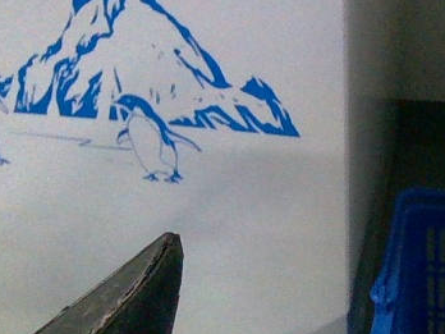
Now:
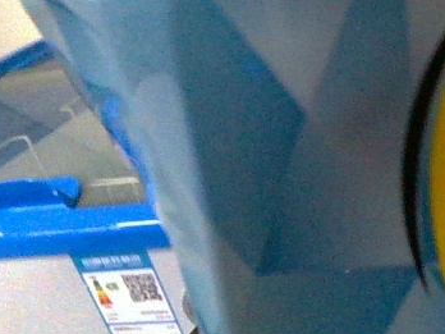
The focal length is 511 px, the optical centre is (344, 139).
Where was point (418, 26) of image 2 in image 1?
out of view
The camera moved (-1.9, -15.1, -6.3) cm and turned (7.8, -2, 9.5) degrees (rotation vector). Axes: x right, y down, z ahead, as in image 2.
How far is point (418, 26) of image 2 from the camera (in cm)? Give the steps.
In image 1: out of view, so can't triangulate
Estimated depth: about 4.9 cm
